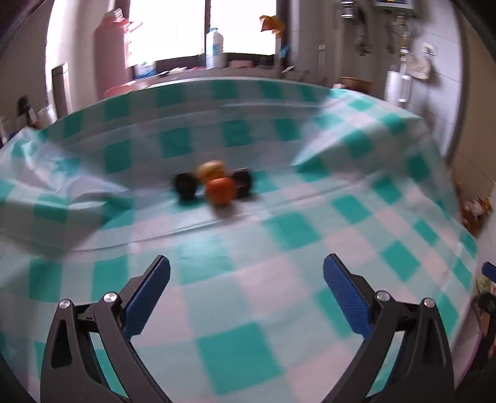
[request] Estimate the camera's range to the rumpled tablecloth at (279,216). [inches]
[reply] Approximately 10 in.
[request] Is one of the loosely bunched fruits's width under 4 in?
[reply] Yes.
